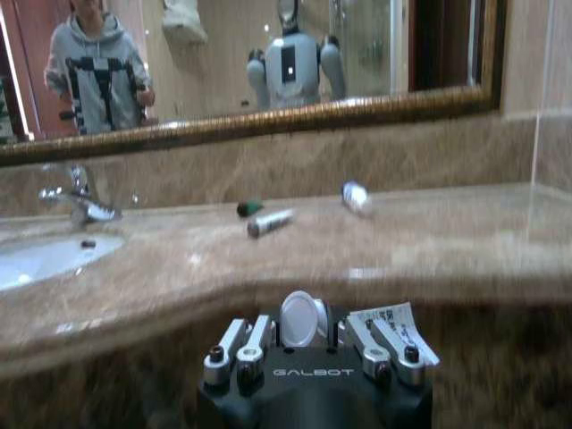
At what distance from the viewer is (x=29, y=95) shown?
85.64 inches

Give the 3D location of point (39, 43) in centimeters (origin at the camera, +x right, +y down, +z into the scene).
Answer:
(-180.4, -96.0, 211.1)

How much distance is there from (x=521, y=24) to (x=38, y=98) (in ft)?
9.400

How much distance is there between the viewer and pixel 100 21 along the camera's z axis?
1.618m

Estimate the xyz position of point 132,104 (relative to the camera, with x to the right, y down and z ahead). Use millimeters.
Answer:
(-935, -520, 1742)

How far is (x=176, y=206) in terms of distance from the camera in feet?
2.741

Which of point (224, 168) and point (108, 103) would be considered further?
point (108, 103)

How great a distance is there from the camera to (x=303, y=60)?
1.497 metres

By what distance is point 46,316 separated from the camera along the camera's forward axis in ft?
1.202

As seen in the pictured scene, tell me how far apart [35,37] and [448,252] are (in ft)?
9.403

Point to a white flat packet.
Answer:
(393, 326)

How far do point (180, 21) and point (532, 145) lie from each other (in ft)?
8.512

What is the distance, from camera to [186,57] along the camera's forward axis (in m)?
2.772

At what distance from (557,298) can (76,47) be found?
206.1cm

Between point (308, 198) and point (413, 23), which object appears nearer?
point (308, 198)

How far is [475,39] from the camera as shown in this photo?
65.0cm

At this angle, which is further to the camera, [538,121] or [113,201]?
[113,201]

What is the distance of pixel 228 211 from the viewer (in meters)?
0.748
